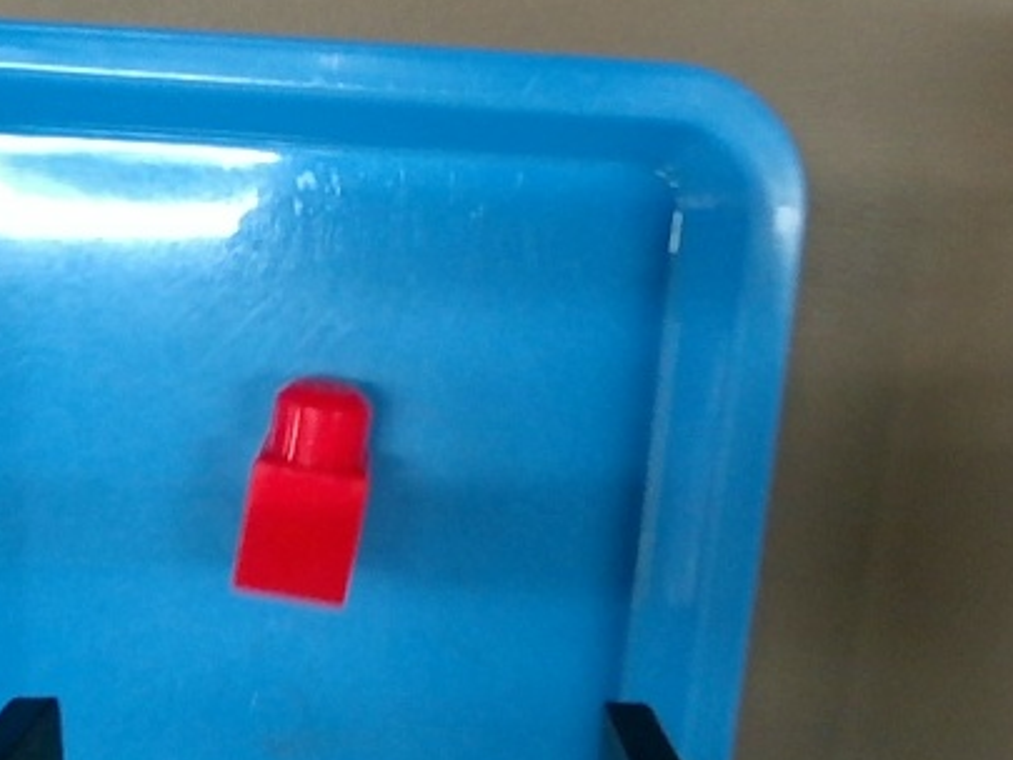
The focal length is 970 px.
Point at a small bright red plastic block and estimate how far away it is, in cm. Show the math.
Location: (306, 496)
Edges: (289, 598), (329, 379)
Span in the image = sqrt((329 - 289)^2 + (598 - 379)^2) = 223 px
Actual span ≈ 6.1 cm
Distance = focal length * actual span / span in the image = 970 * 6.1 / 223 = 26.5 cm
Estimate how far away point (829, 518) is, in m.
0.296
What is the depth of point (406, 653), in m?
0.302
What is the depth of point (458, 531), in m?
0.294
